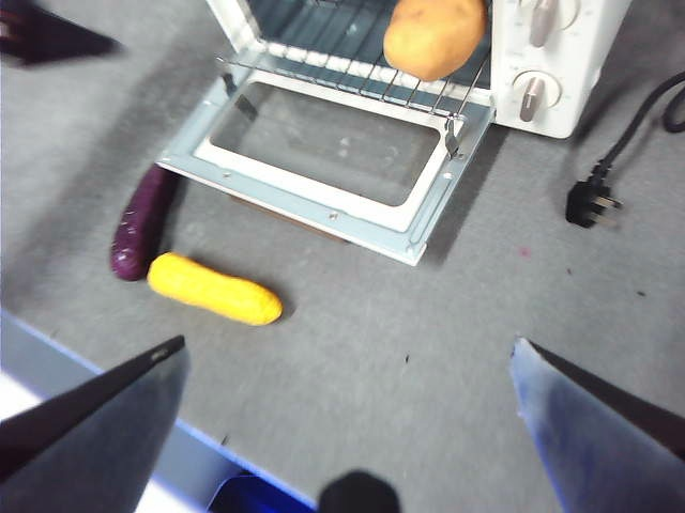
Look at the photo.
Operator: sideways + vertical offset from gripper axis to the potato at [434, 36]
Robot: right: 2.4 inches, up: 3.7 inches
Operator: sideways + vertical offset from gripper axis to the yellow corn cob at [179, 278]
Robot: left: 6.0 inches, down: 4.1 inches
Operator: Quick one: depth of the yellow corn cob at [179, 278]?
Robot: 17.0 inches
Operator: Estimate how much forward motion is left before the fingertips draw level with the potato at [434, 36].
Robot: 10.5 inches
